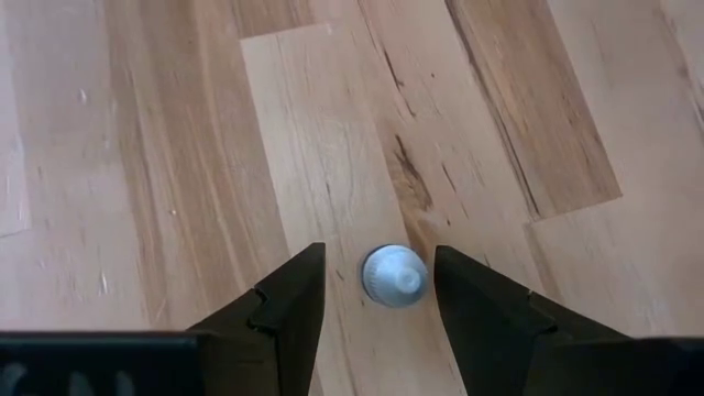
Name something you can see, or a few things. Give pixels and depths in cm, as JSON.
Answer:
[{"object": "small white-capped bottle", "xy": [395, 276], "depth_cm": 9.9}]

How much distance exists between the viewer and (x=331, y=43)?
146 millimetres

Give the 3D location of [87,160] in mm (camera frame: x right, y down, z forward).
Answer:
(-101, -16, 133)

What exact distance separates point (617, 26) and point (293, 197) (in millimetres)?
157

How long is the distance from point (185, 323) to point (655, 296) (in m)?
0.175

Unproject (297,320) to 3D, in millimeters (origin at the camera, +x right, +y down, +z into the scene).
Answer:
(-11, 23, 70)

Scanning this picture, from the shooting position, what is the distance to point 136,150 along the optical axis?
0.135 metres

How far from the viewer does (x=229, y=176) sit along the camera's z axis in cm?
13.5

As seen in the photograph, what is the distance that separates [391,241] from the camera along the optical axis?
0.439ft

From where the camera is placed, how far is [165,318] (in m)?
0.125

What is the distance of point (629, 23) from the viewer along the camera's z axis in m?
0.153

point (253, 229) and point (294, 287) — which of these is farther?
point (253, 229)

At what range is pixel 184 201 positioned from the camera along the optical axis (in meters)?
0.133

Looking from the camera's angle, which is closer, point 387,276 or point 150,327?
point 387,276

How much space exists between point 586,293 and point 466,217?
0.175ft

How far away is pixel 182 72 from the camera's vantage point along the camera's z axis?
14.1cm

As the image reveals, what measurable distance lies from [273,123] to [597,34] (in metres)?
0.143

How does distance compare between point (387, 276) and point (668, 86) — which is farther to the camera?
point (668, 86)
